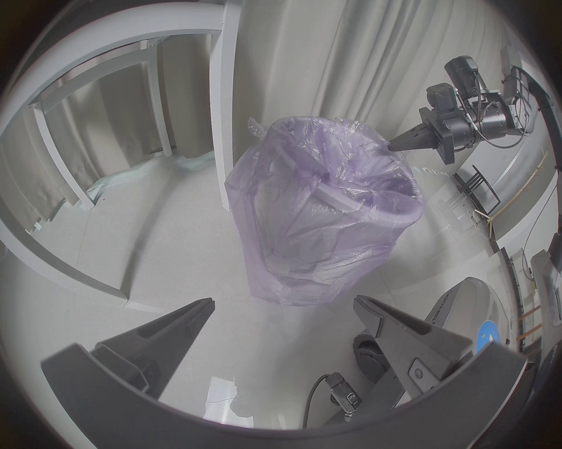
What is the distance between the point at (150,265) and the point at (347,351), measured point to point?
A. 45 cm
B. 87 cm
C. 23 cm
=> A.
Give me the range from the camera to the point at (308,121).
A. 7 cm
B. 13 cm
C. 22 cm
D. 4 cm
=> C.
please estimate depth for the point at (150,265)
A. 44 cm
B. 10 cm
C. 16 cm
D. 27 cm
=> D.
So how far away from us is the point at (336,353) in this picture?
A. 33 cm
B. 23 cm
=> B.
